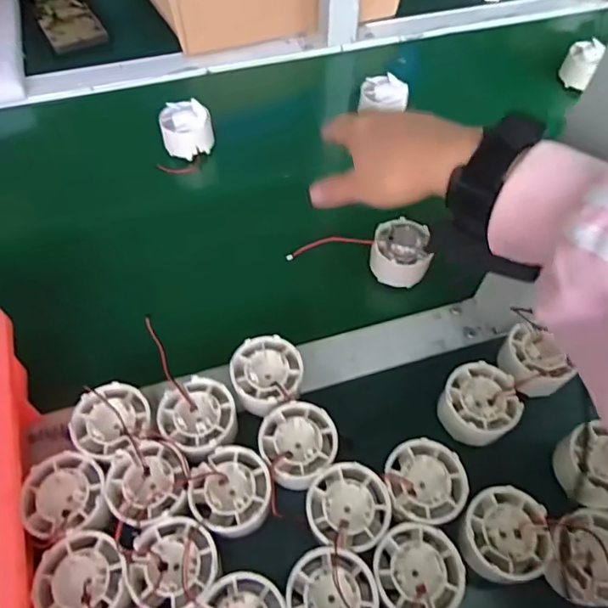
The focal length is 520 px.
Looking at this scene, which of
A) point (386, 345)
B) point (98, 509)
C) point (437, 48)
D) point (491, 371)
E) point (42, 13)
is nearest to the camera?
point (98, 509)

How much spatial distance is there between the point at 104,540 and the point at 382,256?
0.970 feet

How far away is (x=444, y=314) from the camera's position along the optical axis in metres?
0.450

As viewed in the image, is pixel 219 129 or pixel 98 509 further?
pixel 219 129

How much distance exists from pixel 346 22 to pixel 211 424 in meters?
0.547

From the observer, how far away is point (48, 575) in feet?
1.000

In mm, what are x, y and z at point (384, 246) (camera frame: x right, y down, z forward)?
(69, -49, 447)

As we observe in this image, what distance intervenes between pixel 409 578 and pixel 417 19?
68.6 cm

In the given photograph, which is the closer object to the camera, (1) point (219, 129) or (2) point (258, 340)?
(2) point (258, 340)

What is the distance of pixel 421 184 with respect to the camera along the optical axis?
0.305m

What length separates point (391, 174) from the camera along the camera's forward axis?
1.029 ft

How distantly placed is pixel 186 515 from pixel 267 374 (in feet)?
0.367

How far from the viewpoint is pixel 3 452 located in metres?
0.301

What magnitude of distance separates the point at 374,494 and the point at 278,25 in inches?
23.94

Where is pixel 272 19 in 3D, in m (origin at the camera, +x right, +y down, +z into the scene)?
(-0.042, -0.372, 0.677)

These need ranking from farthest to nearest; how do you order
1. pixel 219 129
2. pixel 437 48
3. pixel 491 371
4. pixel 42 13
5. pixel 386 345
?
pixel 437 48 > pixel 42 13 > pixel 219 129 > pixel 386 345 > pixel 491 371

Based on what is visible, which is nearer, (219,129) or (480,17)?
(219,129)

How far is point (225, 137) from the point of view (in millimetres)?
597

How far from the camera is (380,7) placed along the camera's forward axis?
71.3 cm

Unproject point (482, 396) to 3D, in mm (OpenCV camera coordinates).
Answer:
(131, 68, 380)

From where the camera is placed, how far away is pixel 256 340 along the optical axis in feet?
1.267

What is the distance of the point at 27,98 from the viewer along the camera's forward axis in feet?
1.999

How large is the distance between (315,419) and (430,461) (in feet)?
0.269
